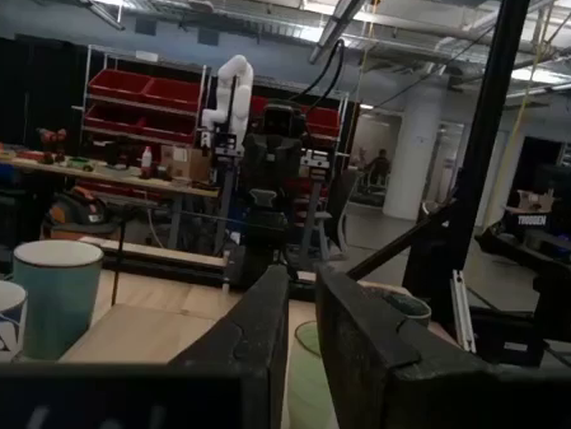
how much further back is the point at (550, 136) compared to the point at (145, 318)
I'd say 3.98 m.
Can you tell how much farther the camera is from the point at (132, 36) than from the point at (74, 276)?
4.19 m, approximately.
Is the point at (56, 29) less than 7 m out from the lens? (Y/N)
Y.
